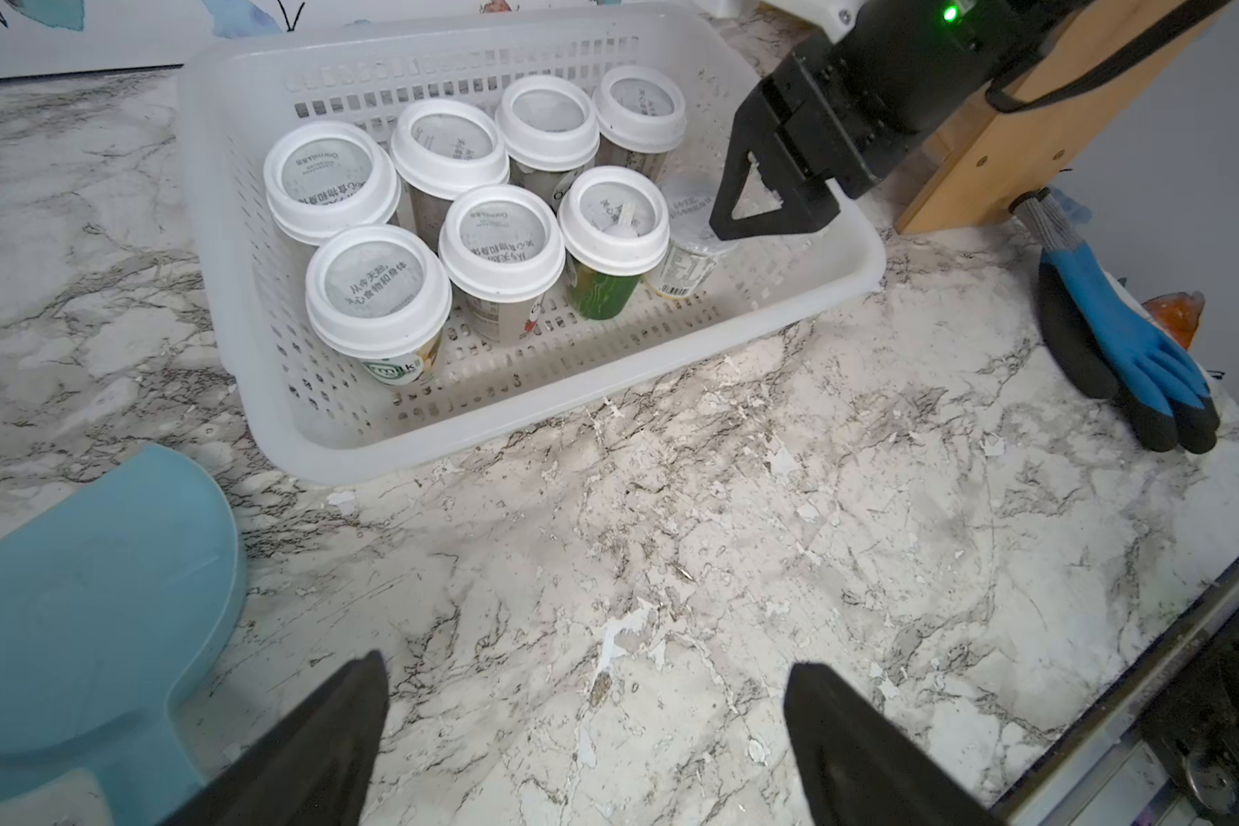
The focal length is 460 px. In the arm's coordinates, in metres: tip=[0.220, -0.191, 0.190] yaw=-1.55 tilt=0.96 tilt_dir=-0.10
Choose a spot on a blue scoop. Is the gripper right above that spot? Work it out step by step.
Blue scoop: at (60, 608)
Spot straight below the gripper: (530, 679)
Gap right in the image ≈ -0.235 m
Gap up in the image ≈ 0.030 m
Image right, in the arm's axes = (cos(yaw), sin(yaw)) = (cos(-1.55), sin(-1.55)) = (0.021, -1.000)
Image up, in the arm's axes = (-sin(yaw), cos(yaw)) = (1.000, 0.021)
Move = gap right × image right + gap up × image up = -0.235 × (0.021, -1.000) + 0.030 × (1.000, 0.021) = (0.025, 0.236) m
Target = tip + move = (0.220, -0.191) + (0.025, 0.236) = (0.245, 0.045) m
Length of the move = √(0.025² + 0.236²) = 0.237 m
Lined up (within 0.02 m)? 0.237 ≥ 0.02, so no
